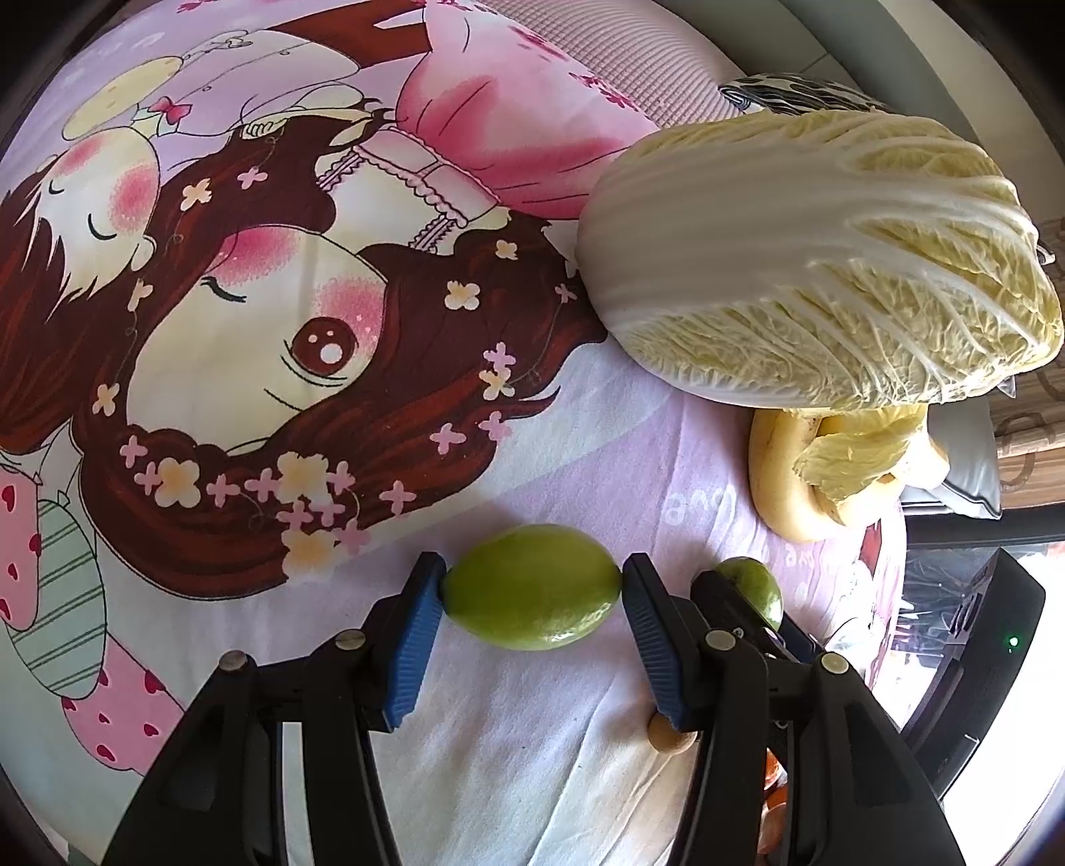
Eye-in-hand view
Input: Is the x-value of the oval green fruit near (534, 587) larger than that of the round green fruit near (749, 575) in the image?
Output: No
Input: Suppose the round green fruit near (749, 575) was accidentally set down in the oval green fruit near (534, 587)'s spot. To return it, should it go right or left in this view?
Output: Right
Input: Judging sizes from this photo as if everything were the same distance away, would you overestimate or underestimate the size of the round green fruit near (749, 575) relative to the oval green fruit near (534, 587)?
Output: Underestimate
